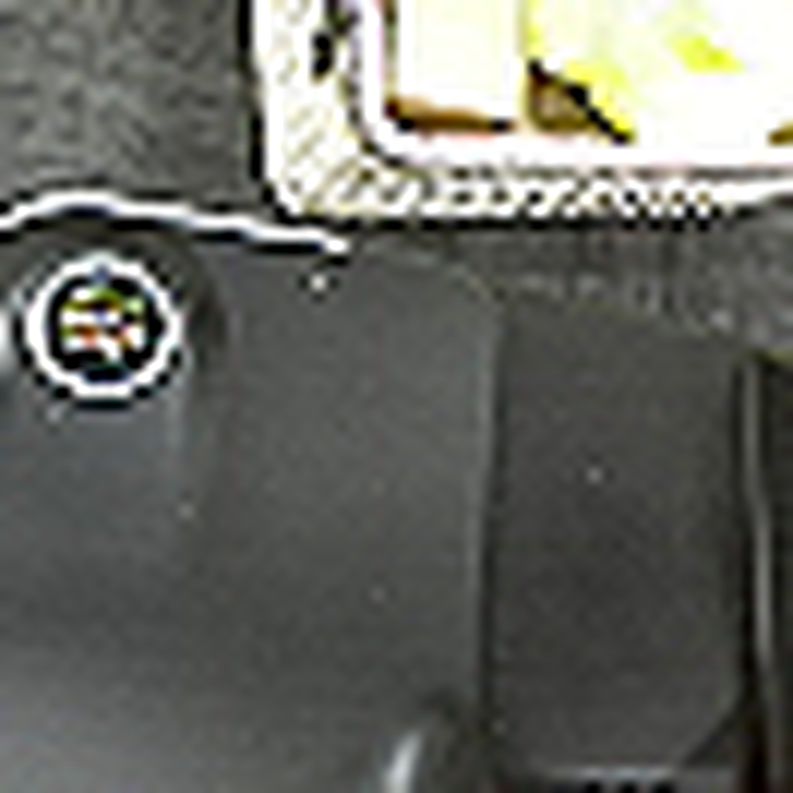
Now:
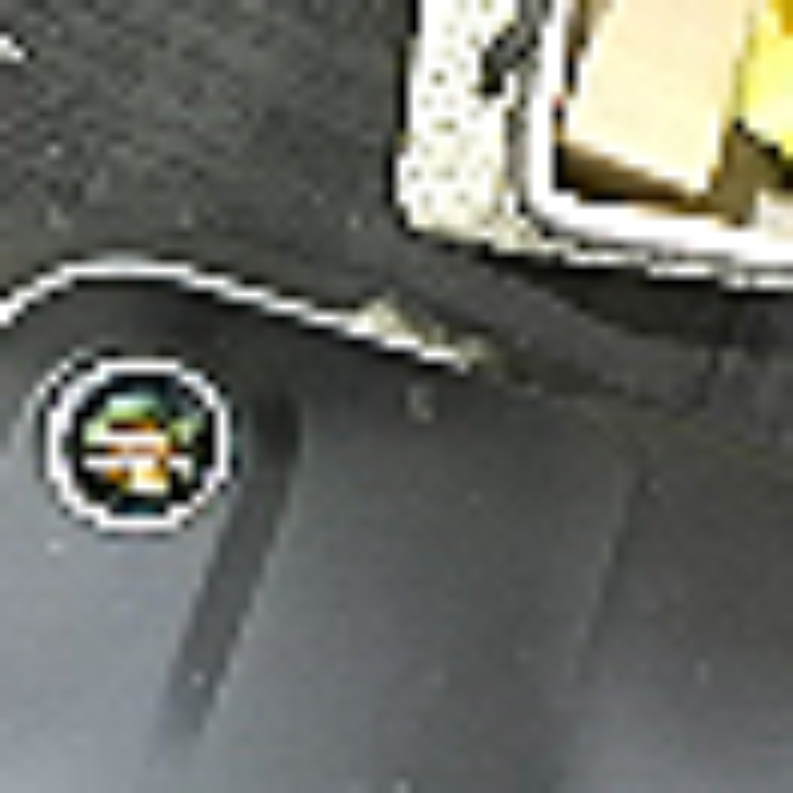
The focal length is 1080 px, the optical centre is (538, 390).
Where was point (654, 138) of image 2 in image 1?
[461, 75]
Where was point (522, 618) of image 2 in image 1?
[434, 436]
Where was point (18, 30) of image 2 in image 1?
out of view
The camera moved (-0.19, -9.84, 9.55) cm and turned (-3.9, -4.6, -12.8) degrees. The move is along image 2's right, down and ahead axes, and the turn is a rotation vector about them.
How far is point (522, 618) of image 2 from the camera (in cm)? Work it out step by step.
Same point in image 1: (434, 436)
Lens distortion: small
With the camera's turn undone = (434, 436) rotated by (3.9, 4.6, 12.8) degrees = (521, 349)
Parallax in y = 349 - 618 = -269 px
Pixels from centre = 349 - 390 = -41 px
Depth = (focal length × move down - pixels from centre × move ahead) / parallax = (1080 × (-9.84) - (-41) × 9.55) / (-269) = (-10627.2 - (-391.55)) / (-269) = -10235.65 / (-269) = 38.1 cm
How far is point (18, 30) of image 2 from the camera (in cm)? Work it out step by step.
Same point in image 1: out of view, so can't triangulate
Depth by eye ≈ 53.4 cm
